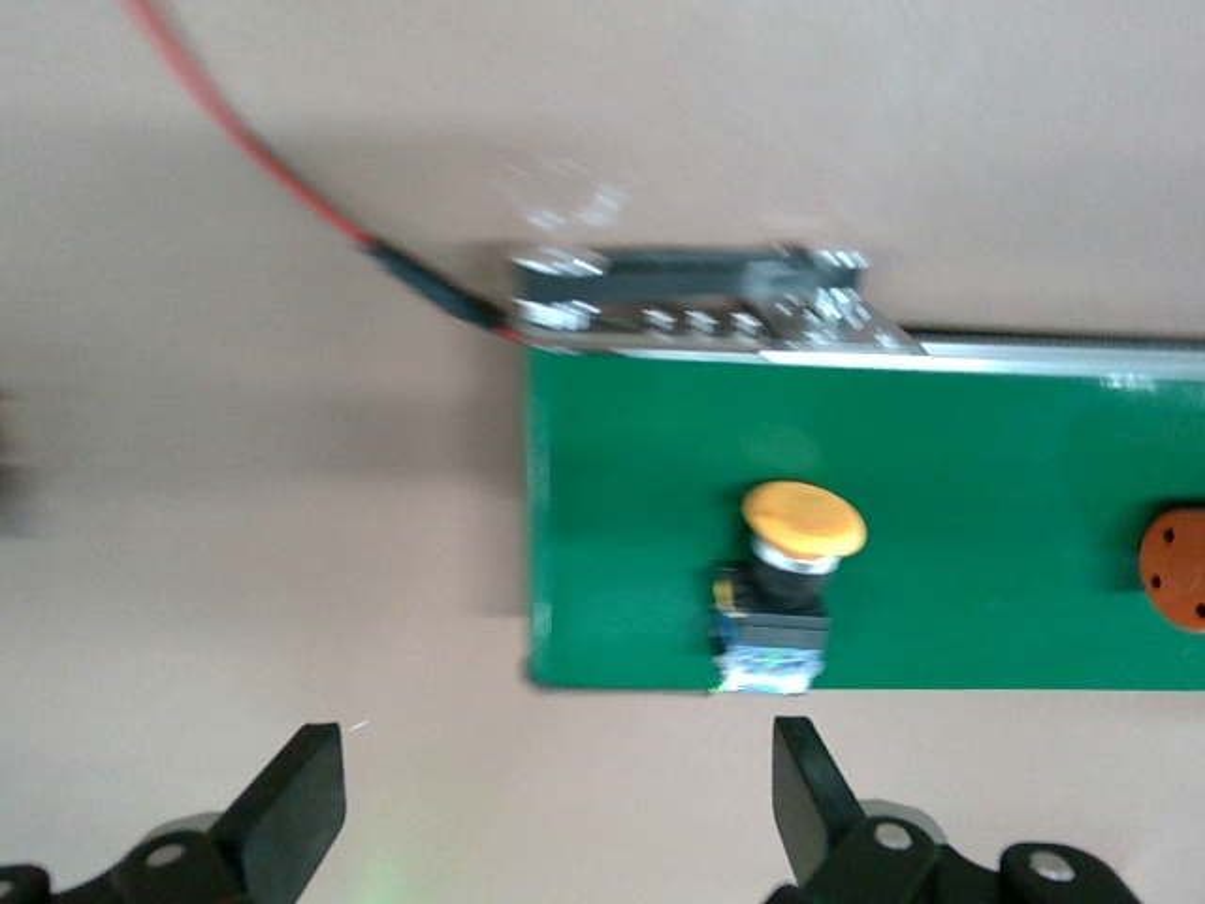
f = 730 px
Q1. In this picture, how far from the camera is the yellow button near (801, 518) (mm)? Number only.
A1. 256

Q2. How wide should I open the fingers to get around the yellow button near (801, 518) (mm)? Number only.
A2. 28

Q3. How long do you think the yellow button near (801, 518) is (mm)? Number only.
A3. 42

